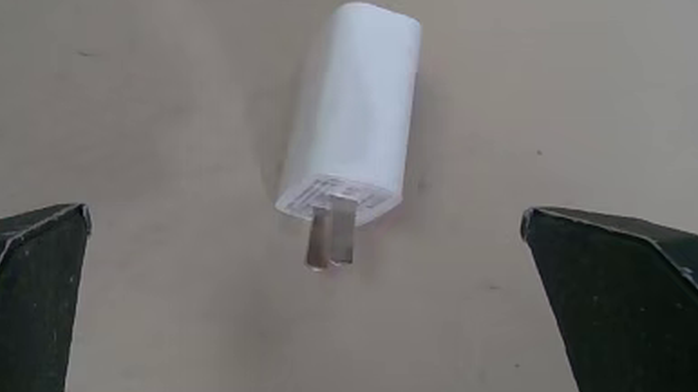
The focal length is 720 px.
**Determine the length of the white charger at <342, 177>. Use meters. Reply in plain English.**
The overall length of the white charger at <342, 177> works out to 0.069 meters.

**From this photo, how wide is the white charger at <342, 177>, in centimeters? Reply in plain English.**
The white charger at <342, 177> is approximately 3.0 centimeters in width.

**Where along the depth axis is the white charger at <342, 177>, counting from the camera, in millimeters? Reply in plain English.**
Relative to the camera, the white charger at <342, 177> sits at a depth of 173 millimeters.

